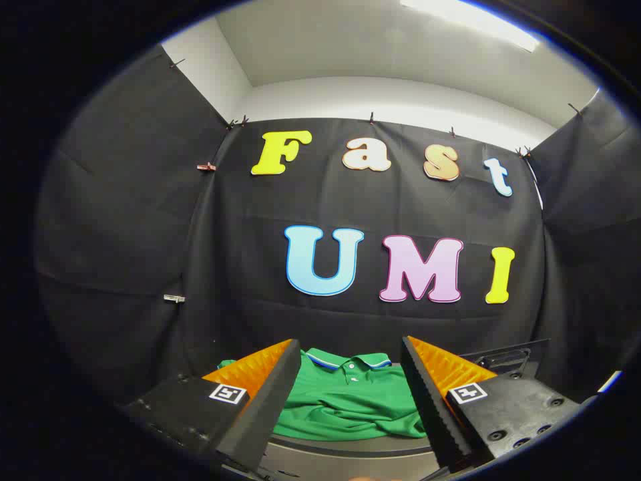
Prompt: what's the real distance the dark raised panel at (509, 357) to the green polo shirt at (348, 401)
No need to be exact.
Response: It's about 0.46m.

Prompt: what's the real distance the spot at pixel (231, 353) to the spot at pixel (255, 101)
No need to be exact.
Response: It's about 2.04m.

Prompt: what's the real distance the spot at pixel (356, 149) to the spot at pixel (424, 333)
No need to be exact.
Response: It's about 1.11m.

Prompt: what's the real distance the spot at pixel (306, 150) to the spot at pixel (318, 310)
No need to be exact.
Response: It's about 0.97m.

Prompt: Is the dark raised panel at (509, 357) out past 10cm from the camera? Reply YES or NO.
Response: YES

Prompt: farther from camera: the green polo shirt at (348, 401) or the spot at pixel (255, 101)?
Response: The spot at pixel (255, 101) is more distant.

